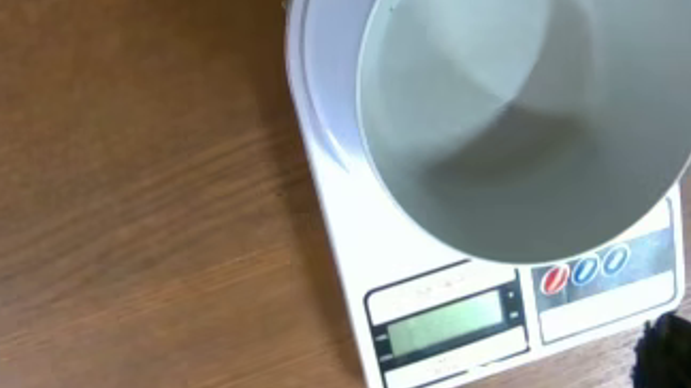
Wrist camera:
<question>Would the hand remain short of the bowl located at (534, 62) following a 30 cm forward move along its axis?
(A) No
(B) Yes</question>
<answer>(A)</answer>
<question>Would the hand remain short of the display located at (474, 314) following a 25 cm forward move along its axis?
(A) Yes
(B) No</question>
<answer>(B)</answer>
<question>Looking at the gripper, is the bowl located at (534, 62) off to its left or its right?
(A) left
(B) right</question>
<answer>(B)</answer>
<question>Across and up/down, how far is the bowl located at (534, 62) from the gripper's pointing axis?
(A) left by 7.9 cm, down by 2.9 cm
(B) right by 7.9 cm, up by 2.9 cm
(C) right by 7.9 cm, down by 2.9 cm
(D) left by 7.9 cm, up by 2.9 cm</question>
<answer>(C)</answer>
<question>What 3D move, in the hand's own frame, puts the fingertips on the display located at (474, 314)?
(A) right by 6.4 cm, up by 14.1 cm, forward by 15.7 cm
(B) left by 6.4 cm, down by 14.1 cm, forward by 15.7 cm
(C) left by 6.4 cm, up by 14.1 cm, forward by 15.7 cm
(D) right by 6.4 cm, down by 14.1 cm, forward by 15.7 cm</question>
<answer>(D)</answer>
